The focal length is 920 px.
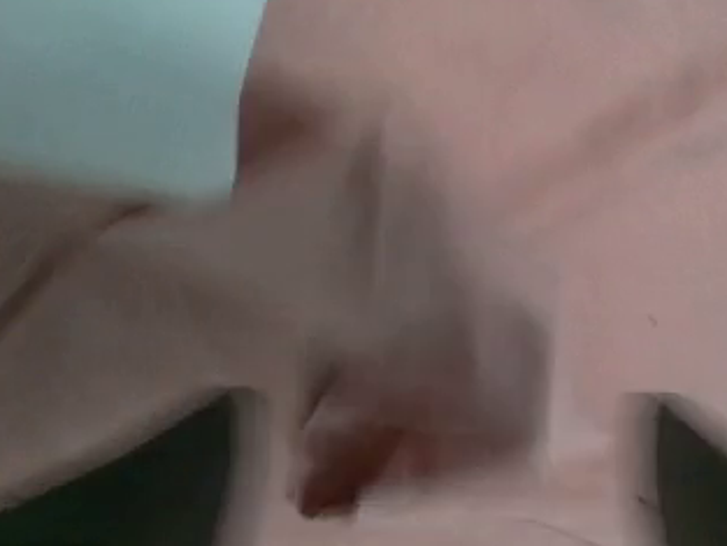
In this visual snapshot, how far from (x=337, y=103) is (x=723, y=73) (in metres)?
0.107

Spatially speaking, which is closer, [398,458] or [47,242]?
[47,242]

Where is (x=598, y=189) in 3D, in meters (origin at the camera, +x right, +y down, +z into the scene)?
(0.064, -0.023, 0.245)

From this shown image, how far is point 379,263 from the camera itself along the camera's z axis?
0.238m

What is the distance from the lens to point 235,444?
0.446 ft

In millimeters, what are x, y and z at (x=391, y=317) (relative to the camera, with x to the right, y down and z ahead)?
(8, 12, 244)

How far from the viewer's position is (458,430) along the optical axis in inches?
10.35

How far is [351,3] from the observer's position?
8.38 inches

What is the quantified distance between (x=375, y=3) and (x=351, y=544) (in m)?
0.153

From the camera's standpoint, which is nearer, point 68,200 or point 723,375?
point 68,200

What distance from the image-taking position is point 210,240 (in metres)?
0.225

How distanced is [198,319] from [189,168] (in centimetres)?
3.8

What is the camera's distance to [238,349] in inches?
9.34

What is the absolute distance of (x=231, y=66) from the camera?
0.211 m

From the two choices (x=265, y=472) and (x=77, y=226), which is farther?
(x=265, y=472)

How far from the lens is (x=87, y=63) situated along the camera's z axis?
8.04 inches

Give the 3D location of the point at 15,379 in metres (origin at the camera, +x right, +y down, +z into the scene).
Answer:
(-0.082, 0.026, 0.227)

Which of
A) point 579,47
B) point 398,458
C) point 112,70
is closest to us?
point 112,70

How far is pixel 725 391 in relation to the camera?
0.929ft

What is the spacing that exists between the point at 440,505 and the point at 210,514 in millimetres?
159

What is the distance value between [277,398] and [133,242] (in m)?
0.056

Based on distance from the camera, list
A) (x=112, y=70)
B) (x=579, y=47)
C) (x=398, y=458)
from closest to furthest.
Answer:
1. (x=112, y=70)
2. (x=579, y=47)
3. (x=398, y=458)

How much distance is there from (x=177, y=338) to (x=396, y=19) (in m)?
0.094
